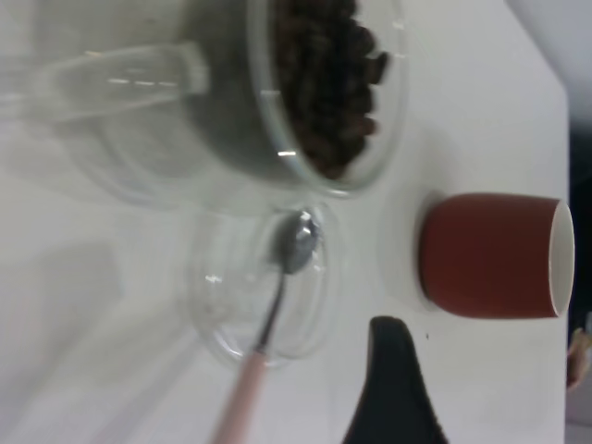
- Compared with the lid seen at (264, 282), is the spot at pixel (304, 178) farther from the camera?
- No.
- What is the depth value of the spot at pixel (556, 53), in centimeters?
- 77.7 centimeters.
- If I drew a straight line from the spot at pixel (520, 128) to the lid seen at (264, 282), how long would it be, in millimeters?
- Best guess: 489 millimeters.
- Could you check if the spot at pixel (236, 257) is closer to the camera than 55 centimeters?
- Yes.
